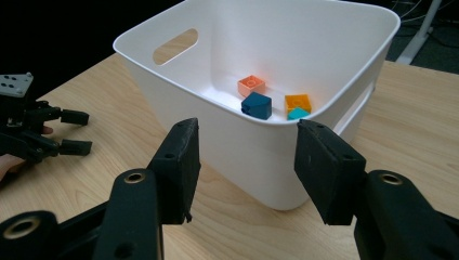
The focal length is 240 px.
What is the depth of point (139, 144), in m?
0.362
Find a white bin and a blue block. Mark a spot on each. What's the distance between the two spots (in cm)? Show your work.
White bin: at (310, 44), depth ≈ 28.7 cm
Blue block: at (257, 104), depth ≈ 30.6 cm
Difference across the image ≈ 9.5 cm
Depth difference = 30.6 - 28.7 = 1.9 cm
Straight-line distance = sqrt(difference across the image^2 + depth difference^2) = sqrt(9.5^2 + 1.9^2) = 9.7 cm
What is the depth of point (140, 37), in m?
0.296
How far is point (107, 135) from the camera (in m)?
0.389
